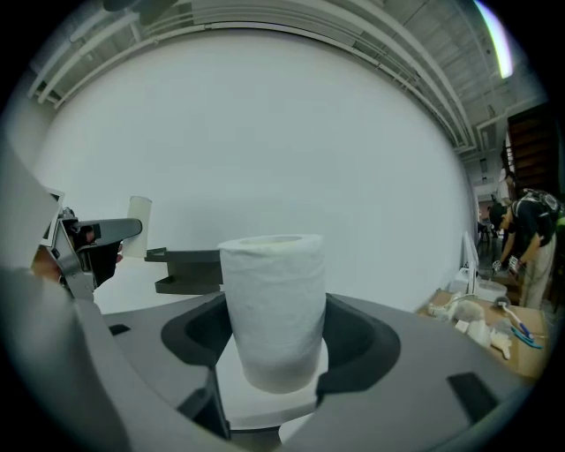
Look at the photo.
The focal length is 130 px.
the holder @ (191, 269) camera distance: 28.2 centimetres.
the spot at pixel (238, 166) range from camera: 33.0 centimetres.
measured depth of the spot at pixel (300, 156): 37.2 centimetres.
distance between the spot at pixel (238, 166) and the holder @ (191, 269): 29.3 centimetres.
